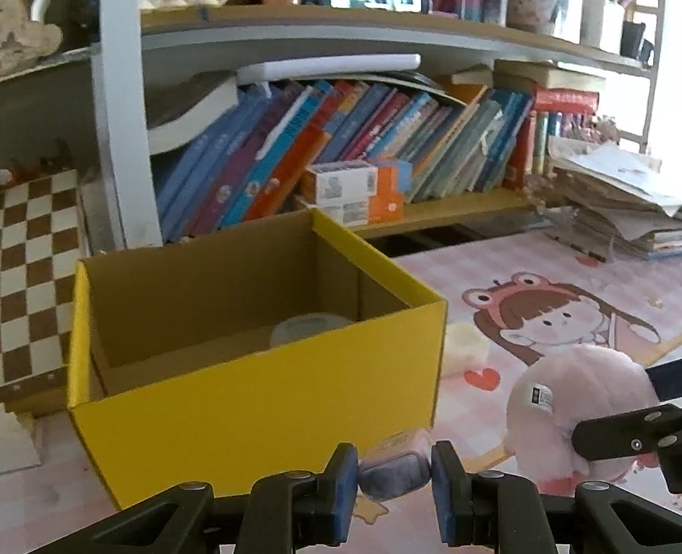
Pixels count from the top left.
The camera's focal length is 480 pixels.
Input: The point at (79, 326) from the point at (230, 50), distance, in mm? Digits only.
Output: 560
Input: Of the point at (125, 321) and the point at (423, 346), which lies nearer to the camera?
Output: point at (423, 346)
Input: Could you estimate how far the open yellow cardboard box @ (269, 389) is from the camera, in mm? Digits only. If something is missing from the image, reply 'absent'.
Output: 269
